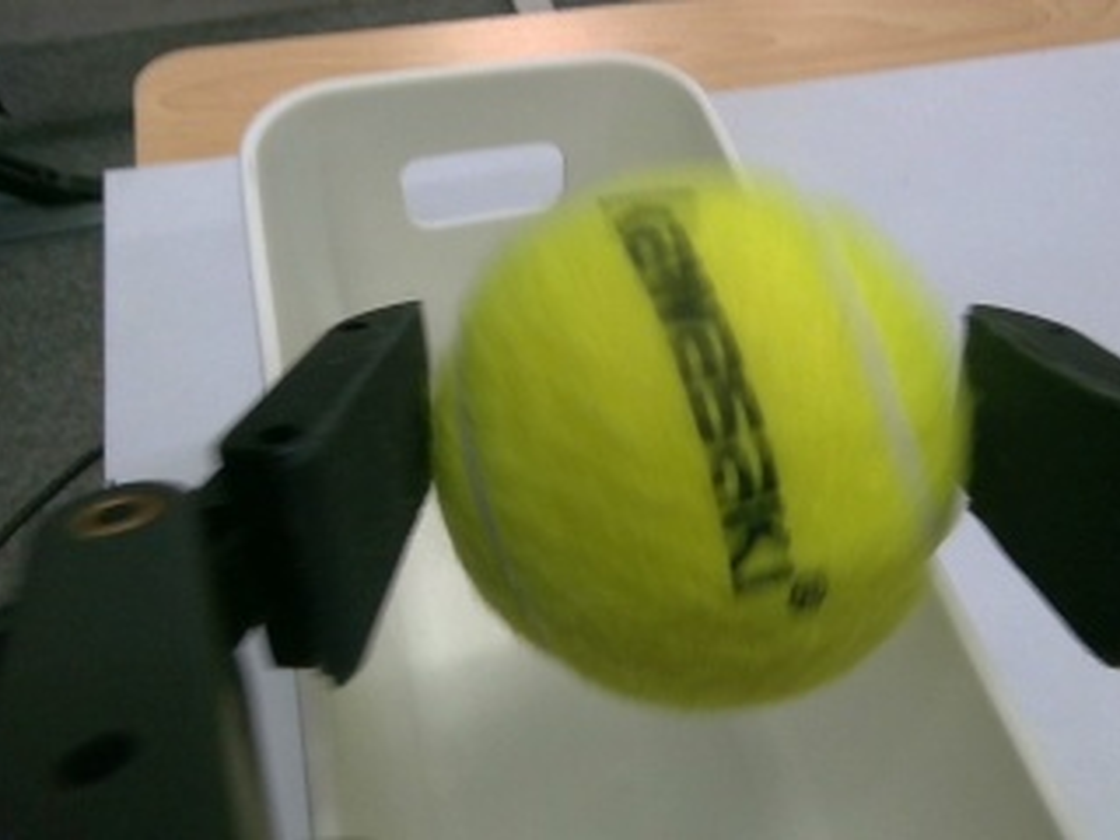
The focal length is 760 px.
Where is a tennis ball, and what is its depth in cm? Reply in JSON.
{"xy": [701, 425], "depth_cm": 6.1}
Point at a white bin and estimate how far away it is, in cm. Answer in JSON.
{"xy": [470, 747], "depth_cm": 19.0}
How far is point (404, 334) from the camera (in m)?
0.093
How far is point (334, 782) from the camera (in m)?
0.098
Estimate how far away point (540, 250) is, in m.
0.070
